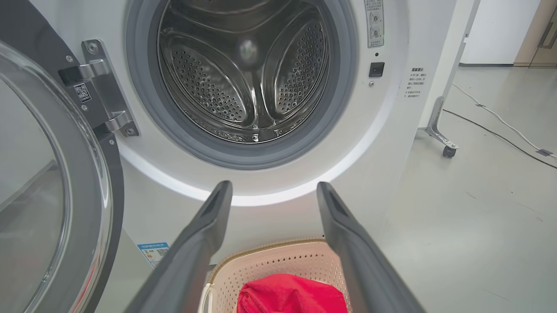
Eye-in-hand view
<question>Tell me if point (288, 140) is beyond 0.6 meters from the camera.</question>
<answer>no</answer>
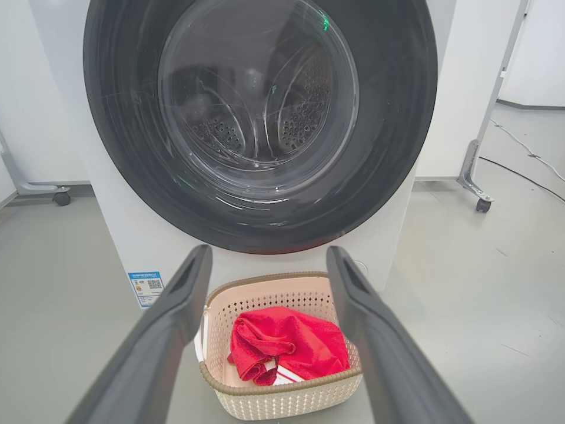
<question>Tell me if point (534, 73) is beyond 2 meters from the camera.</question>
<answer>yes</answer>
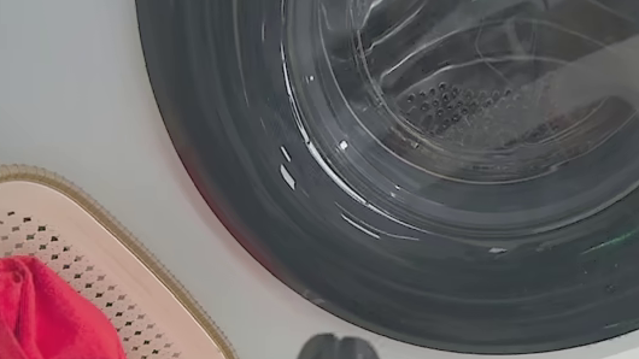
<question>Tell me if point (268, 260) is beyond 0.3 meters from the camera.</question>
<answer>yes</answer>
